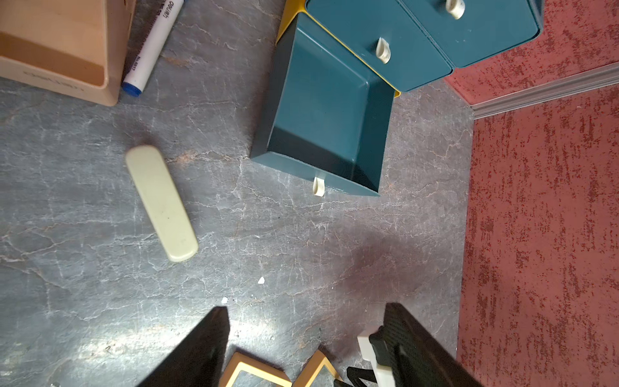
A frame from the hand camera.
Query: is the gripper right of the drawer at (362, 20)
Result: No.
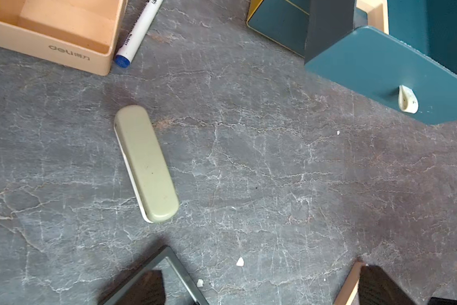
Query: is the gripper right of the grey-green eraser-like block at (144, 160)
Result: Yes.
